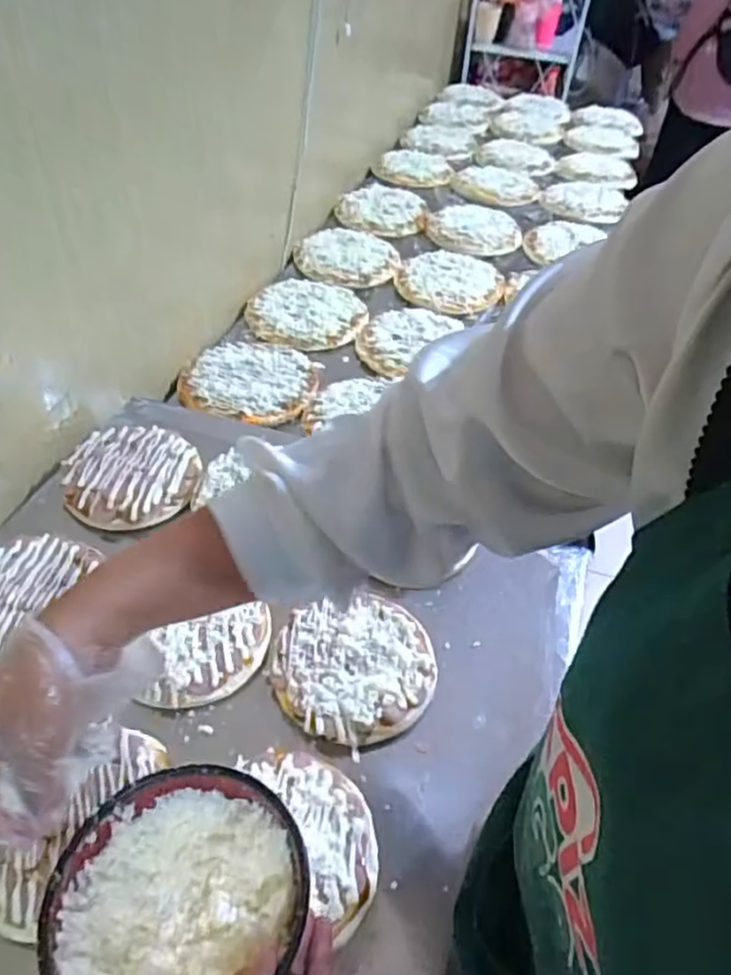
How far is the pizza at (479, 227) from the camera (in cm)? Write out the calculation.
Edges: (425, 219), (522, 241)
True size ≈ 22.1 cm
Apparent size = sqrt((522 - 425)^2 + (241 - 219)^2) = 99 px
Focal length ≈ 670 px
Distance from the camera = focal length * true size / apparent size = 670 * 22.1 / 99 = 149.6 cm
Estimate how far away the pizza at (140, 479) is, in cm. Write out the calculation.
Edges: (61, 478), (201, 478)
True size ≈ 16.2 cm
Apparent size = 201 - 61 = 140 px
Distance from the camera = focal length * true size / apparent size = 670 * 16.2 / 140 = 77.5 cm
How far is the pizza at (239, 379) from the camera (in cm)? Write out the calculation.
Edges: (186, 368), (311, 400)
True size ≈ 20.1 cm
Apparent size = sqrt((311 - 186)^2 + (400 - 368)^2) = 129 px
Distance from the camera = focal length * true size / apparent size = 670 * 20.1 / 129 = 104.4 cm
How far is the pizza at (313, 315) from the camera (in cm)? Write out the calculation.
Edges: (247, 302), (362, 327)
True size ≈ 20.8 cm
Apparent size = sqrt((362 - 247)^2 + (327 - 302)^2) = 118 px
Distance from the camera = focal length * true size / apparent size = 670 * 20.8 / 118 = 118.1 cm
